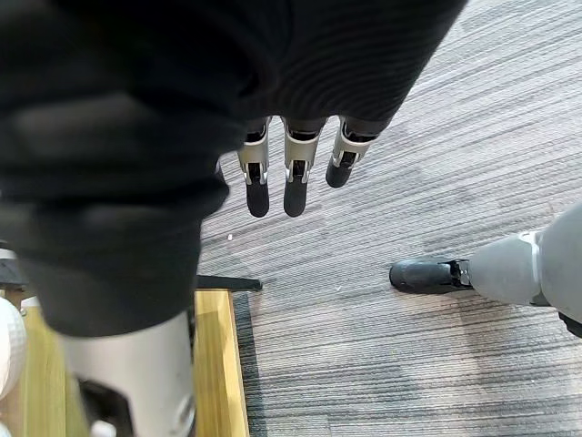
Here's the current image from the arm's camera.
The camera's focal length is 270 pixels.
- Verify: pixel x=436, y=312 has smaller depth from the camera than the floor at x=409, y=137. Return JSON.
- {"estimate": true}
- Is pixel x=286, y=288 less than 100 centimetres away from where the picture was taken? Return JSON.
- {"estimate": true}
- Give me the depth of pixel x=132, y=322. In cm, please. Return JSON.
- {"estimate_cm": 5.3}
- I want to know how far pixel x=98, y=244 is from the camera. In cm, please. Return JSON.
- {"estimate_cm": 4.5}
